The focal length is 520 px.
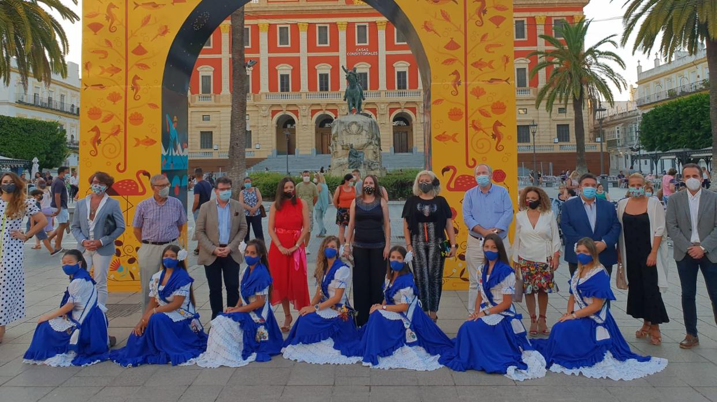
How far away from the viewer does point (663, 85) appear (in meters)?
48.3

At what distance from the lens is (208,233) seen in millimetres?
5633

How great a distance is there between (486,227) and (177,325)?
340 cm

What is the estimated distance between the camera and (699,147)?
3391cm

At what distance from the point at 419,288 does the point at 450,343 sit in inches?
39.0

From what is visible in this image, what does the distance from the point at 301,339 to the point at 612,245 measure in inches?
128

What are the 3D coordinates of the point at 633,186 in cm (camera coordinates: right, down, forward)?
(276, -14, 518)

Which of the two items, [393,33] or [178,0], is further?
[393,33]

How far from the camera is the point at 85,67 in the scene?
761cm

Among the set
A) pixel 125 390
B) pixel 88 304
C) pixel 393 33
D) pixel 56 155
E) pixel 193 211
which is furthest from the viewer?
pixel 393 33

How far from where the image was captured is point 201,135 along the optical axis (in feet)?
160

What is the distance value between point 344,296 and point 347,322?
27 centimetres

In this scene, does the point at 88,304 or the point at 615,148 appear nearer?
the point at 88,304

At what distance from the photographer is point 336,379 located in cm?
422

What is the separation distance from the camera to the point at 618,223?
17.3 feet

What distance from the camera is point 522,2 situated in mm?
46562

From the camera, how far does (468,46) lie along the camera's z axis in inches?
302

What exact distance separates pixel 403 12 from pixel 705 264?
16.8 feet

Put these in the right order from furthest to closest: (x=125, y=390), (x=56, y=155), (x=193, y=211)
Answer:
1. (x=56, y=155)
2. (x=193, y=211)
3. (x=125, y=390)

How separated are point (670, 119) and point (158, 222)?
38.3 meters

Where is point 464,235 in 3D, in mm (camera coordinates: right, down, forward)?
(1556, 502, 7559)

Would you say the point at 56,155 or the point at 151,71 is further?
the point at 56,155

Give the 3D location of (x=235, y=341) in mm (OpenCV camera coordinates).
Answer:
(-1124, 1288, 4719)
